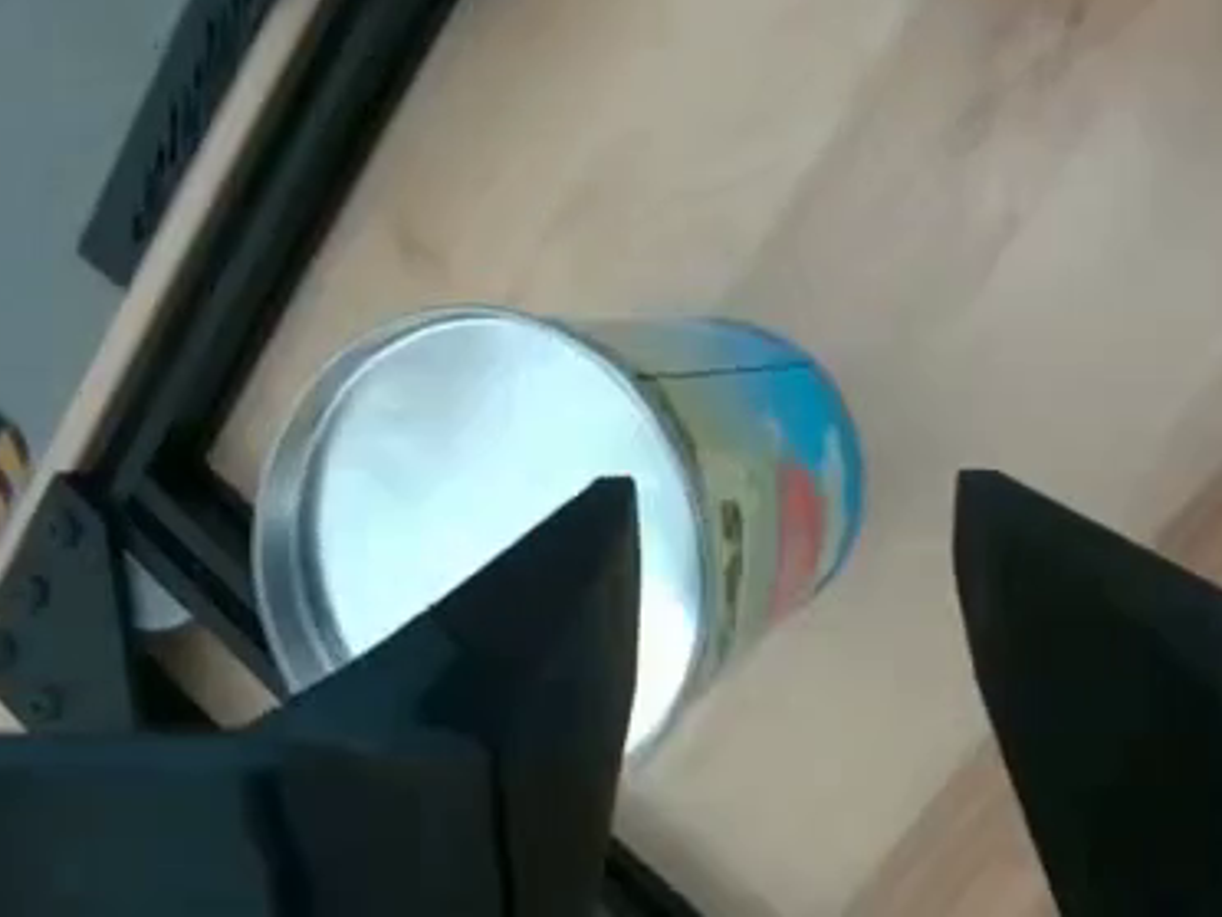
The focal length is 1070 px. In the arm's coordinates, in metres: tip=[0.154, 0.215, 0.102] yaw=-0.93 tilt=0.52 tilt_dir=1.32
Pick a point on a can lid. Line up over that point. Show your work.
Can lid: pixel (474, 412)
Where the gripper would land: (937, 454)
Offset right in the picture: about -0.052 m
Offset up in the picture: about 0.011 m
Picture right, in the arm's axes = (cos(yaw), sin(yaw)) = (cos(-0.93), sin(-0.93)) = (0.598, -0.802)
Picture up, in the arm's axes = (-sin(yaw), cos(yaw)) = (0.802, 0.598)
Move = offset right * picture right + offset up * picture up = -0.052 * (0.598, -0.802) + 0.011 * (0.802, 0.598) = (-0.022, 0.048) m
Target = tip + move = (0.154, 0.215) + (-0.022, 0.048) = (0.132, 0.263) m
Distance to move = sqrt((-0.022)^2 + 0.048^2) = 0.053 m
Lined up before moving (within 0.02 m)? 0.053 >= 0.02, so no
